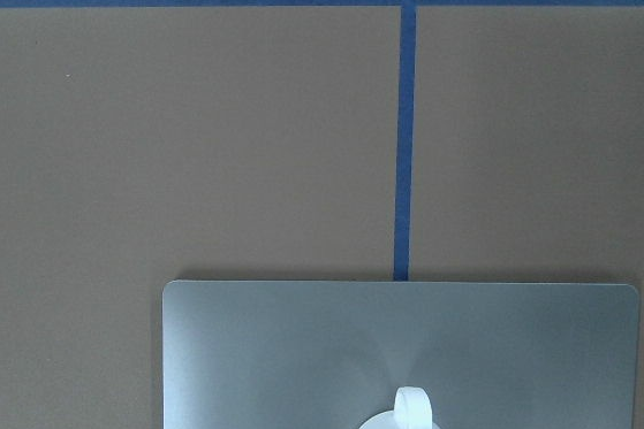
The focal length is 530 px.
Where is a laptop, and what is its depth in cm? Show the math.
Position in the image: (275, 388)
Edge pixels: (163, 402), (633, 402)
Size in pixels = 633 - 163 = 470 px
Real size ≈ 30.7 cm
Distance from the camera = focal length × real size / size in pixels = 530 × 30.7 / 470 = 34.6 cm
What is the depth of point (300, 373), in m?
0.352
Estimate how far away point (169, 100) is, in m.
0.353
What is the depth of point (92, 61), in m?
0.353
